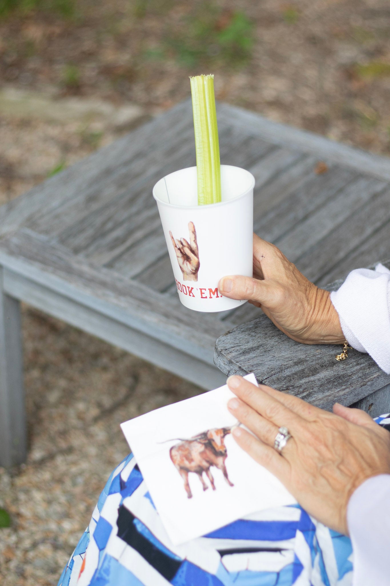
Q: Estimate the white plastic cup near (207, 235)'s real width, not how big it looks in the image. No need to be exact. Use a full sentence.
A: The physical width of the white plastic cup near (207, 235) comes out to 8 centimeters.
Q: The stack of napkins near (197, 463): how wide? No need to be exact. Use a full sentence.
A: For the stack of napkins near (197, 463), the width is 13 centimeters.
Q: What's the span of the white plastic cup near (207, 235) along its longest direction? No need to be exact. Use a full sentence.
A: The actual length of the white plastic cup near (207, 235) is close to 13 centimeters.
